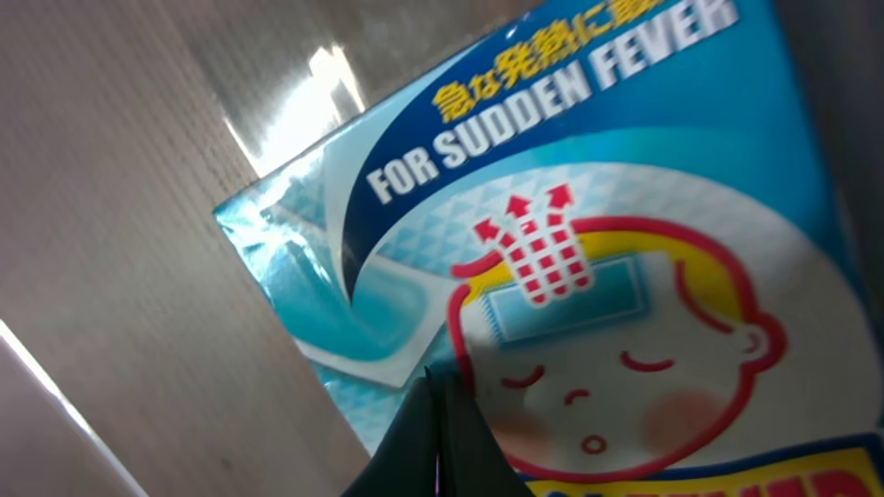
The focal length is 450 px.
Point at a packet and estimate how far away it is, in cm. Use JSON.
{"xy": [557, 228], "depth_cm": 7.9}
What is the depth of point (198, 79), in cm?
11.5
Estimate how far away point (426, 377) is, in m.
0.091
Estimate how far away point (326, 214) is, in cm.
8.7
